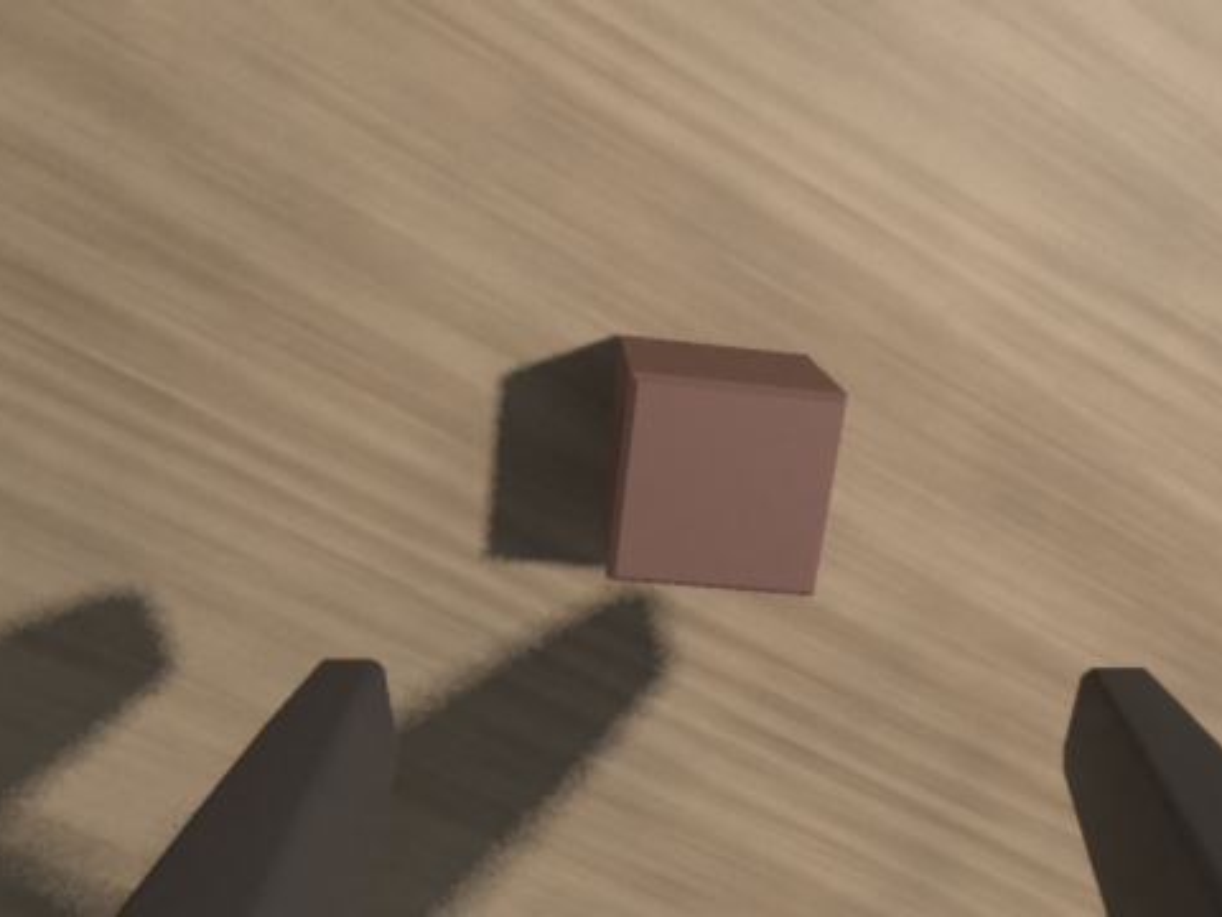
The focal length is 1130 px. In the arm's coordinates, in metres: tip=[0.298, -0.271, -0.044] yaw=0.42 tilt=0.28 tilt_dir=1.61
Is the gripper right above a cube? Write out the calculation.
Cube: pixel (719, 467)
Spot straight below the gripper: (694, 582)
Error right in the image ≈ 0.003 m
Error up in the image ≈ 0.018 m
Image right, in the arm's axes = (cos(yaw), sin(yaw)) = (cos(0.42), sin(0.42)) = (0.913, 0.408)
Image up, in the arm's axes = (-sin(yaw), cos(yaw)) = (-0.408, 0.913)
Move = error right * image right + error up * image up = 0.003 * (0.913, 0.408) + 0.018 * (-0.408, 0.913) = (-0.005, 0.018) m
Target = tip + move = (0.298, -0.271) + (-0.005, 0.018) = (0.293, -0.253) m
Length of the move = sqrt((-0.005)^2 + 0.018^2) = 0.019 m
Lined up (within 0.02 m)? 0.019 < 0.02, so yes
